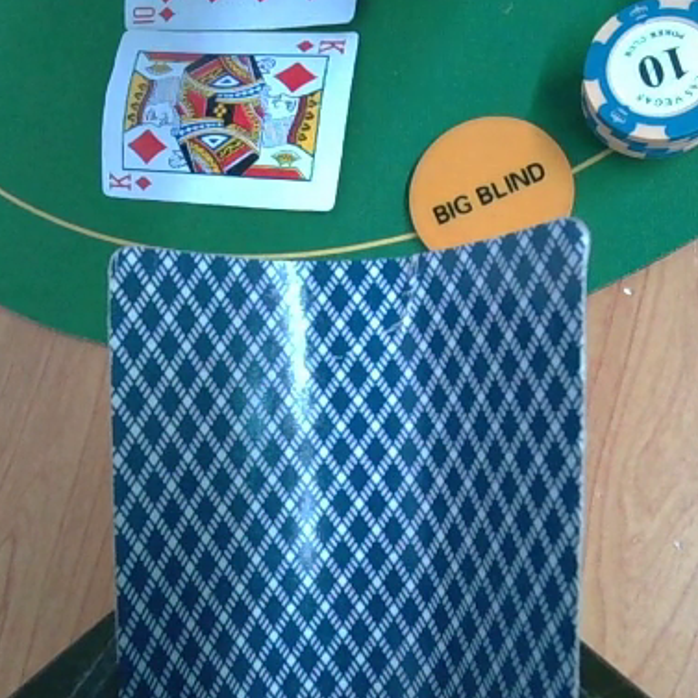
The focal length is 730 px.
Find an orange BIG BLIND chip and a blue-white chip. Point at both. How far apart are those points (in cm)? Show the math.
Orange BIG BLIND chip: at (491, 184), depth ≈ 21.9 cm
Blue-white chip: at (663, 71), depth ≈ 19.1 cm
Difference across the image ≈ 4.5 cm
Depth difference = 21.9 − 19.1 = 2.8 cm
Straight-line distance = √(difference across the image² + depth difference²) = √(4.5² + 2.8²) = 5.3 cm
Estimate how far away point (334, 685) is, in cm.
8.2
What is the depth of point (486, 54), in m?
0.226
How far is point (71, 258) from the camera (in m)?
0.256
